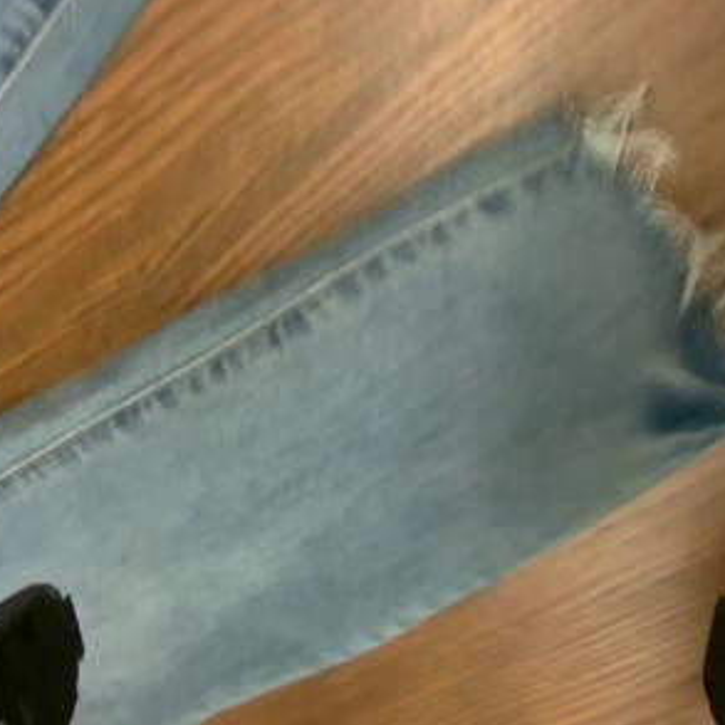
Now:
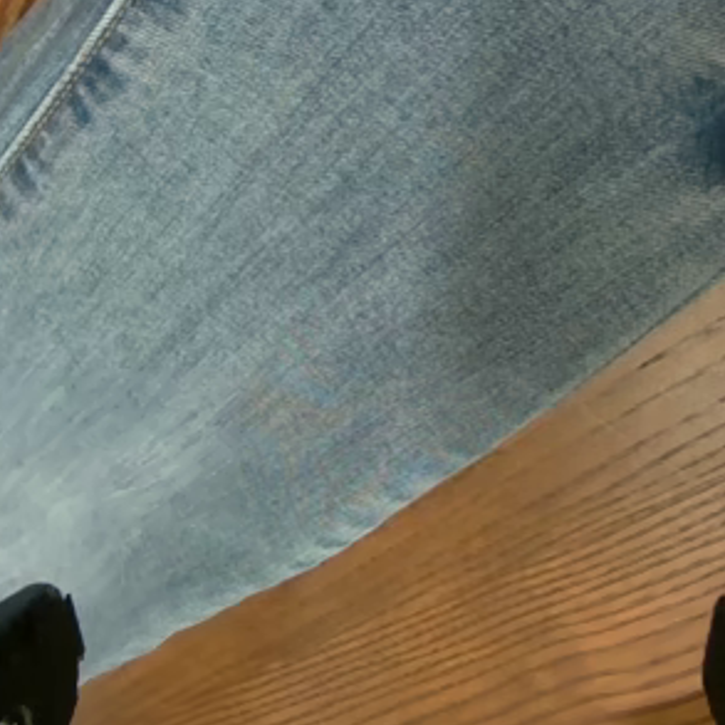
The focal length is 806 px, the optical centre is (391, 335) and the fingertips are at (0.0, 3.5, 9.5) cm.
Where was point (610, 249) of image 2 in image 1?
[592, 463]
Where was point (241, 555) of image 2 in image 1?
[299, 646]
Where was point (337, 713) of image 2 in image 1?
out of view
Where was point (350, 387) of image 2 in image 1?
[411, 529]
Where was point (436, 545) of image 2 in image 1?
[445, 648]
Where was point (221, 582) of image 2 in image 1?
[279, 666]
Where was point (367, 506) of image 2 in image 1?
[410, 610]
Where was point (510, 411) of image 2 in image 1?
[521, 552]
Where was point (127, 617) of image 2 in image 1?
[187, 696]
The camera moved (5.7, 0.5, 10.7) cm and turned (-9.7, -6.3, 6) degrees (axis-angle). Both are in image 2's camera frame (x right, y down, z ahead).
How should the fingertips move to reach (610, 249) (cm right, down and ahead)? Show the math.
Same point in image 1: (592, 463)
Lens distortion: small
Corrected for the turn = (592, 463) rotated by (9.7, 6.3, -6) degrees = (692, 301)
Shift in x = 692 - 610 = 82 px
Pixels from centre = 692 - 391 = 301 px
Depth = (focal length * move right - pixels from centre * move ahead) / shift = (806 * 5.7 - 301 * 10.7) / 82 = (4594.2 - 3220.7) / 82 = 1373.5 / 82 = 16.8 cm
Right of the camera = (x - centre x) * depth / focal length = (610 - 391) * 16.8 / 806 = 4.6 cm
Down from the camera = (y - centre y) * depth / focal length = (249 - 335) * 16.8 / 806 = -1.8 cm
From the fingertips = (right, down, depth) - fingertips = (4.6, -1.8, 16.8) - (0.0, 3.5, 9.5) = (4.6, -5.3, 7.3) cm
If I closed now, would that point be between the fingertips? no
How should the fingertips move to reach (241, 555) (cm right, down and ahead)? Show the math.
Same point in image 1: (299, 646)
Lens distortion: small
Corrected for the turn = (299, 646) rotated by (9.7, 6.3, -6) degrees = (415, 499)
Shift in x = 415 - 241 = 174 px
Pixels from centre = 415 - 391 = 24 px
Depth = (focal length * move right - pixels from centre * move ahead) / shift = (806 * 5.7 - 24 * 10.7) / 174 = (4594.2 - 256.8) / 174 = 4337.4 / 174 = 24.9 cm
Right of the camera = (x - centre x) * depth / focal length = (241 - 391) * 24.9 / 806 = -4.6 cm
Down from the camera = (y - centre y) * depth / focal length = (555 - 335) * 24.9 / 806 = 6.8 cm
From the fingertips = (right, down, depth) - fingertips = (-4.6, 6.8, 24.9) - (0.0, 3.5, 9.5) = (-4.6, 3.3, 15.4) cm
If I closed now, would that point be between the fingertips? no
